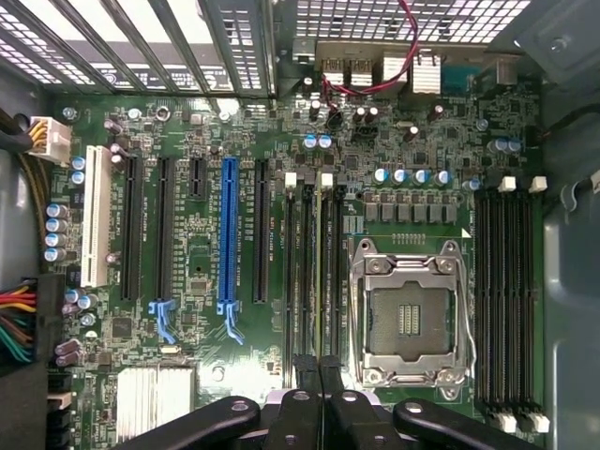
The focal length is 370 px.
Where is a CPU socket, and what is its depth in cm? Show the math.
Location: (409, 314)
Endpoints: (412, 254), (412, 385)
Size in pixels = 385 - 254 = 131 px
Physical size ≈ 8.4 cm
Distance from the camera = focal length · physical size / size in pixels = 370 · 8.4 / 131 = 23.7 cm
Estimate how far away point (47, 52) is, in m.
0.191
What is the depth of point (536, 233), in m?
0.247
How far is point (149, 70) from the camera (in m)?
0.212
